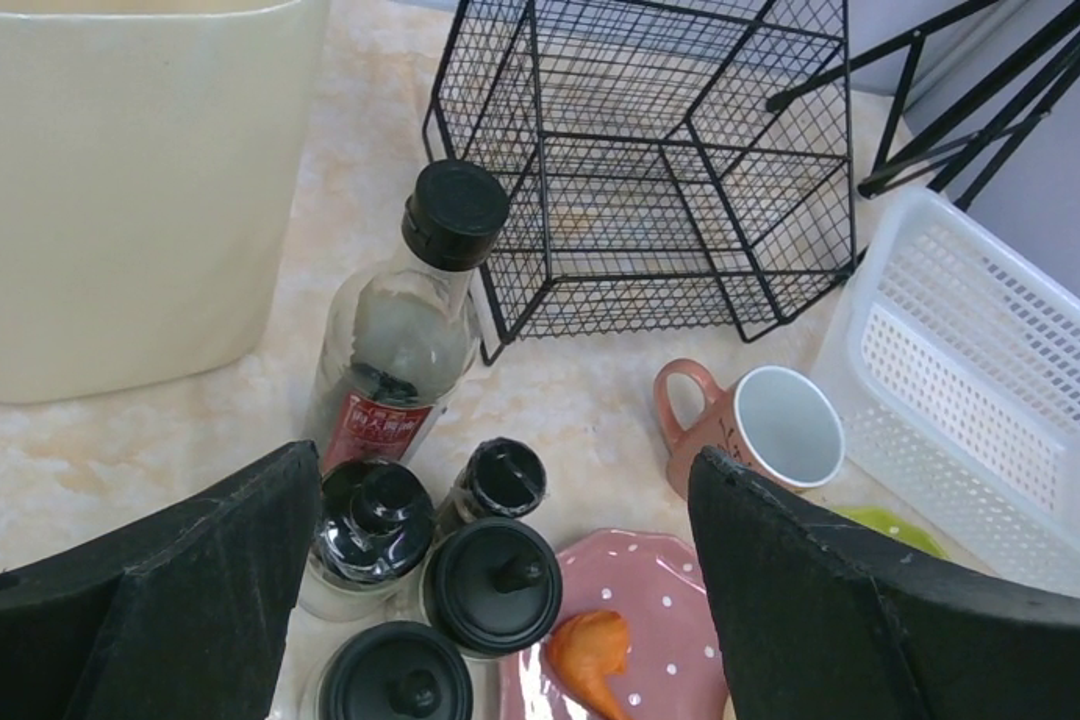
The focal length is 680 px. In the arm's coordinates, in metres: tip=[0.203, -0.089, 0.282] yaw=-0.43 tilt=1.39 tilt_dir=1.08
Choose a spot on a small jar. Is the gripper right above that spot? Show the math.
Small jar: at (386, 695)
Going straight down, the gripper lands at: (339, 637)
Gap right in the picture ≈ 0.009 m
Gap up in the picture ≈ -0.037 m
Picture right, in the arm's axes = (cos(yaw), sin(yaw)) = (cos(-0.43), sin(-0.43)) = (0.909, -0.417)
Picture up, in the arm's axes = (-sin(yaw), cos(yaw)) = (0.417, 0.909)
Move = gap right * picture right + gap up * picture up = 0.009 * (0.909, -0.417) + (-0.037) * (0.417, 0.909) = (-0.007, -0.037) m
Target = tip + move = (0.203, -0.089) + (-0.007, -0.037) = (0.196, -0.126) m
Length of the move = sqrt((-0.007)^2 + (-0.037)^2) = 0.038 m
Lined up (within 0.02 m)? 0.038 >= 0.02, so no
